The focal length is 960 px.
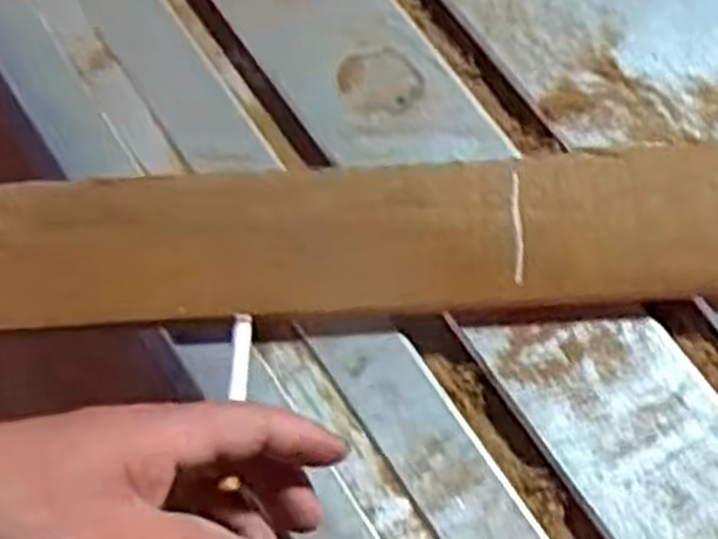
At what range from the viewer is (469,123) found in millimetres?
526

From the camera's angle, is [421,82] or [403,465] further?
[421,82]

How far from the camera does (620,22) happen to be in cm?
53.7

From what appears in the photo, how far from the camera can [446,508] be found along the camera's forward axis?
1.491 feet

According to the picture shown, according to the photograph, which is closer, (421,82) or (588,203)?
(588,203)

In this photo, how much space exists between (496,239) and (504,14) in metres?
0.15

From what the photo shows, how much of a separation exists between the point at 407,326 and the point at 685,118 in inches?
7.53

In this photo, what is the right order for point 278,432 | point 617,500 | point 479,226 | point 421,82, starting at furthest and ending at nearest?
point 421,82 → point 479,226 → point 617,500 → point 278,432

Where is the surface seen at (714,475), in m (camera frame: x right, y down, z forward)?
(0.170, 0.099, 0.438)

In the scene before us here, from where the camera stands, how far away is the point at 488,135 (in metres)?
0.52

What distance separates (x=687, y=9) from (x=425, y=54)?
0.15m

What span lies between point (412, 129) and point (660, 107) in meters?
0.14

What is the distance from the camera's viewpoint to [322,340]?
0.50 m

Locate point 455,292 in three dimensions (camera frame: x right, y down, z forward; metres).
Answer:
(0.049, 0.012, 0.484)

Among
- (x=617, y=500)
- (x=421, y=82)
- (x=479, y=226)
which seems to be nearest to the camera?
(x=617, y=500)

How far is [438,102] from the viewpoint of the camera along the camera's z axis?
1.752ft

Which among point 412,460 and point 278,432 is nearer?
point 278,432

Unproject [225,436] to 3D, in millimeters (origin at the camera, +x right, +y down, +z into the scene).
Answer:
(-48, 61, 360)

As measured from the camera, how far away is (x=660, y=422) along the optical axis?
0.45m

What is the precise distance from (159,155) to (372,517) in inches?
9.17

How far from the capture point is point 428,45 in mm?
555

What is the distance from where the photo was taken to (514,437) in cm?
46.9
